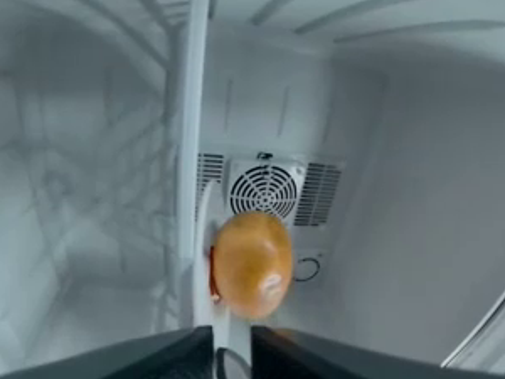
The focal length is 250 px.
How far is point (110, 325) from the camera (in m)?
0.293
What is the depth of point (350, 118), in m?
0.272
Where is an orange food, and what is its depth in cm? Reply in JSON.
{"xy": [255, 253], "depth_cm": 15.4}
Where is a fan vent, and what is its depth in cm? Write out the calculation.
Pixel: (265, 187)
Edge pixels: (231, 185), (297, 195)
Apparent size = √((297 − 231)² + (195 − 185)²) = 67 px
True size ≈ 8.2 cm
Distance from the camera = focal length × true size / apparent size = 250 × 8.2 / 67 = 30.6 cm
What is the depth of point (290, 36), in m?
0.210
